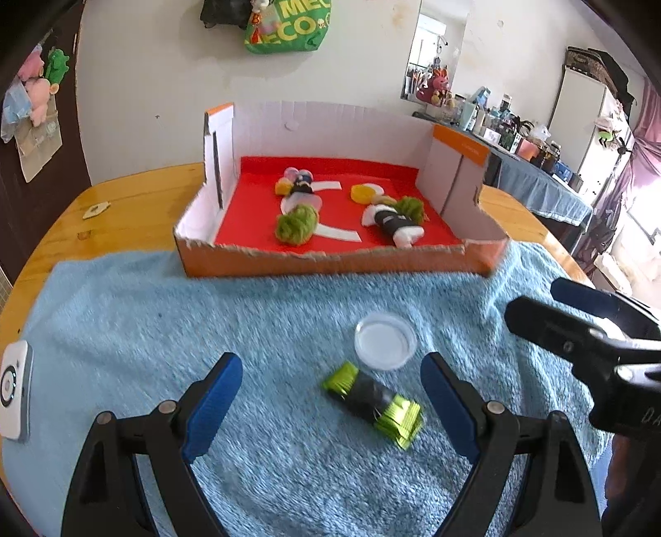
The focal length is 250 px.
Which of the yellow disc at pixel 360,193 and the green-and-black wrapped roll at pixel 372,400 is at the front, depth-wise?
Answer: That's the green-and-black wrapped roll.
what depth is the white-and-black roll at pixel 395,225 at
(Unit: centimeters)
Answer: It's 22.3cm away.
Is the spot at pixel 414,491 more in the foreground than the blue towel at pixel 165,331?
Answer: yes
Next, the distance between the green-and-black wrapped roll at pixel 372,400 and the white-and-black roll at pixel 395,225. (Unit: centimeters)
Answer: The distance is about 15.6cm.
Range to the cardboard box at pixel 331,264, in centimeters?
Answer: 16.5cm.
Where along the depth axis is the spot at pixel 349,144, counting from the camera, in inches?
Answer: 11.9in, roughly.
